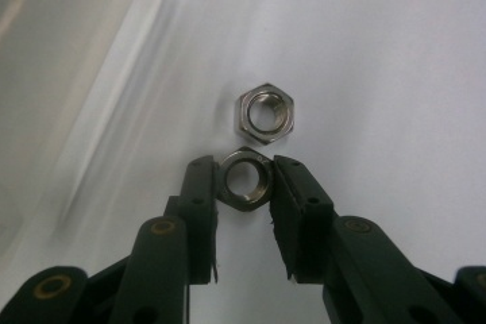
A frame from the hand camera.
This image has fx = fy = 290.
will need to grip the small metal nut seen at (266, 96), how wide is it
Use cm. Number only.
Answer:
2.1
